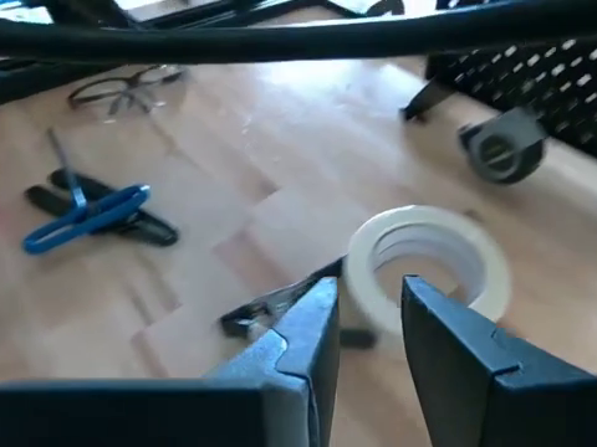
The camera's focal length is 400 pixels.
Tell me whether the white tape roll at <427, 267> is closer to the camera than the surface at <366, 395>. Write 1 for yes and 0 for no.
0

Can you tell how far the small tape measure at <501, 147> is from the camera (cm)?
Around 32.2 centimetres.

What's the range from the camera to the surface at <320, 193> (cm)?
Around 38.6 centimetres.

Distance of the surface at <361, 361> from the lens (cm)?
Around 27.3 centimetres.

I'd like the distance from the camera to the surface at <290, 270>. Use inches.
Around 12.9 inches.

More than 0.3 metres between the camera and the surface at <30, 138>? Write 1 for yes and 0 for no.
1

